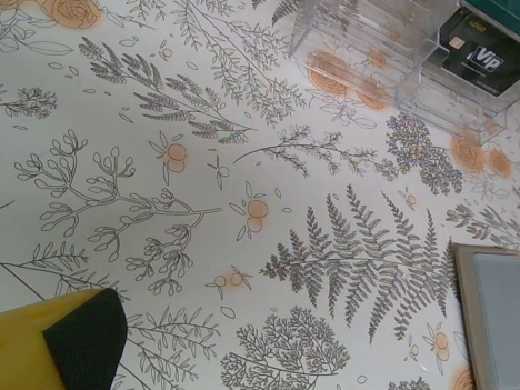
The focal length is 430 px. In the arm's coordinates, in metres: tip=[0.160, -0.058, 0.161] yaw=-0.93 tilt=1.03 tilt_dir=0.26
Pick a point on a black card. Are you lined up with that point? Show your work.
Black card: pixel (485, 58)
Going straight down, the gripper lands at: (169, 340)
Gap right in the image ≈ 0.208 m
Gap up in the image ≈ 0.213 m
Image right, in the arm's axes = (cos(yaw), sin(yaw)) = (cos(-0.93), sin(-0.93)) = (0.598, -0.802)
Image up, in the arm's axes = (-sin(yaw), cos(yaw)) = (0.802, 0.598)
Move = gap right × image right + gap up × image up = 0.208 × (0.598, -0.802) + 0.213 × (0.802, 0.598) = (0.295, -0.039) m
Target = tip + move = (0.160, -0.058) + (0.295, -0.039) = (0.455, -0.097) m
Length of the move = √(0.295² + (-0.039)²) = 0.298 m
Lined up (within 0.02 m)? 0.298 ≥ 0.02, so no
